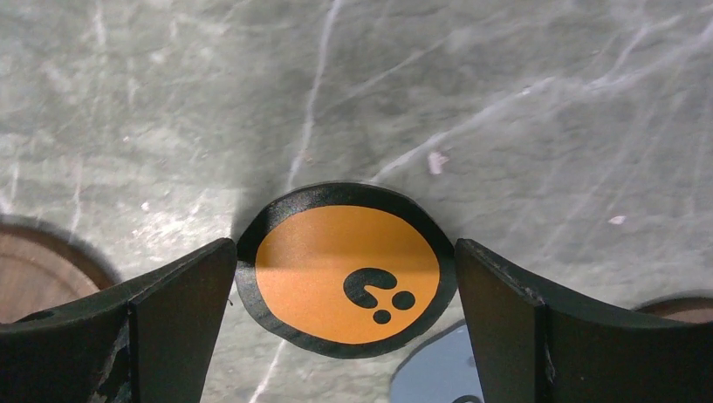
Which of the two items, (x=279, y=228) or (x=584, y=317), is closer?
(x=584, y=317)

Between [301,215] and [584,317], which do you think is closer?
[584,317]

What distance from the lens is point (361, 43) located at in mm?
127

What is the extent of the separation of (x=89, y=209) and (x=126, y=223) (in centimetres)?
1.5

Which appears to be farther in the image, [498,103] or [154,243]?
[154,243]

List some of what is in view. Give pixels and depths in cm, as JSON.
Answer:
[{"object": "black-and-orange coaster", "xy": [344, 253], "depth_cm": 15.2}]

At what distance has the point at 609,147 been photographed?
5.41 inches

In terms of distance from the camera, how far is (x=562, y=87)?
0.427ft

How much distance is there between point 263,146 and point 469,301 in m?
0.091

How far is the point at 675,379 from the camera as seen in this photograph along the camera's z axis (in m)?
0.048

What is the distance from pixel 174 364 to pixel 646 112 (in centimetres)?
17.2

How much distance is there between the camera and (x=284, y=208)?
0.147 meters

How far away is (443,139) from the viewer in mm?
138

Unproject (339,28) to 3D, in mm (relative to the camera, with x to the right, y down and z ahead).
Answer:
(-6, -58, 125)

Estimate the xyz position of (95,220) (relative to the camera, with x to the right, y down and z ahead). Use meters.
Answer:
(-0.105, 0.008, 0.152)

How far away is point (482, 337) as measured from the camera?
0.115 meters

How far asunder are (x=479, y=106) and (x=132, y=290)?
0.120 metres

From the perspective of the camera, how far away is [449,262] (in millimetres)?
154
